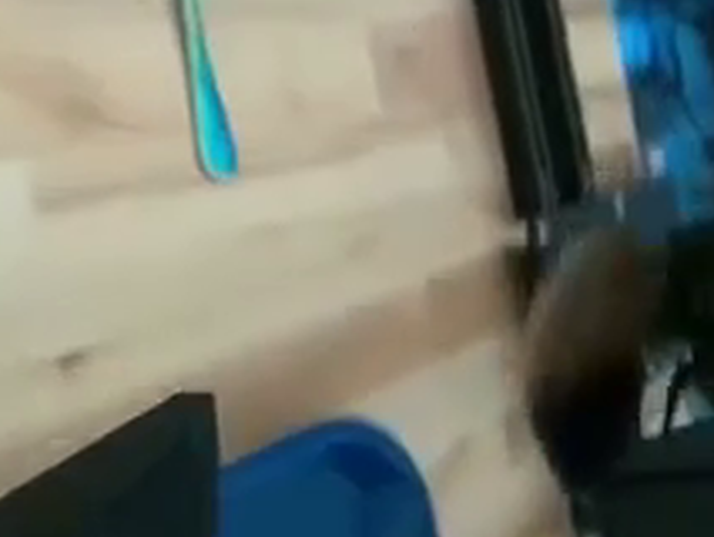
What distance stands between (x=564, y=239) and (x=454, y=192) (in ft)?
0.271

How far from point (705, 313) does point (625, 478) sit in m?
0.359

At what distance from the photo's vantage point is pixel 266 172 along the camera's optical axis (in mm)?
484

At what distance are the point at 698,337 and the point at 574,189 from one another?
0.126m

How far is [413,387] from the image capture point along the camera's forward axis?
1.808ft

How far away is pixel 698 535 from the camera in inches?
10.07

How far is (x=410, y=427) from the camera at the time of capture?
0.545 meters

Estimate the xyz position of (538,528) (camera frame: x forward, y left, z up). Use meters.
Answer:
(0.624, -0.105, -0.150)

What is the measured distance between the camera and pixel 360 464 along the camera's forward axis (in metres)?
0.497

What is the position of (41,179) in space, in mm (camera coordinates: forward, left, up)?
(394, 112, 32)

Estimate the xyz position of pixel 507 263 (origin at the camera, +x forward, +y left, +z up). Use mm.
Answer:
(634, -89, 3)

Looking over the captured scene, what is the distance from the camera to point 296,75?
50.8 cm

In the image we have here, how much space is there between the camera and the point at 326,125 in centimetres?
51.9

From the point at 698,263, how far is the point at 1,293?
378mm

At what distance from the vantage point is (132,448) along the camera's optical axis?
0.092 meters

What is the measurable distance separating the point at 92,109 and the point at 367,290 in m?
0.172

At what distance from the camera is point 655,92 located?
2661 mm
